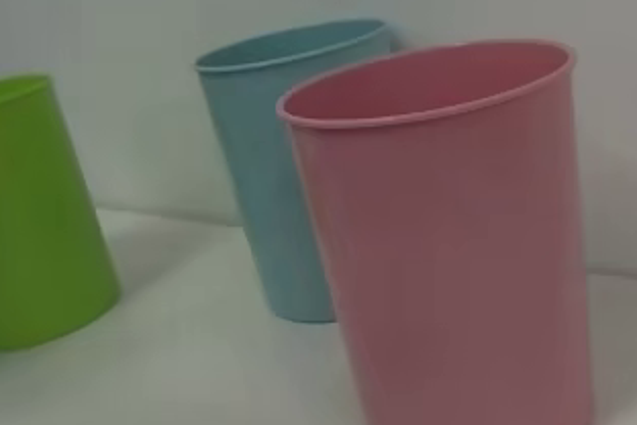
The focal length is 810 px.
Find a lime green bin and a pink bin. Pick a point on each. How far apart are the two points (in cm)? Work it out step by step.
Lime green bin: pixel (1, 209), depth ≈ 67.7 cm
Pink bin: pixel (450, 260), depth ≈ 38.7 cm
Offset in the image plane ≈ 35.8 cm
Depth offset = 67.7 − 38.7 = 29.0 cm
Total distance = √(offset in the image plane² + depth offset²) = √(35.8² + 29.0²) = 46.1 cm
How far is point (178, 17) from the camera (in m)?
0.776
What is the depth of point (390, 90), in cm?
51.1
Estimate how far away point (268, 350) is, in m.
0.641
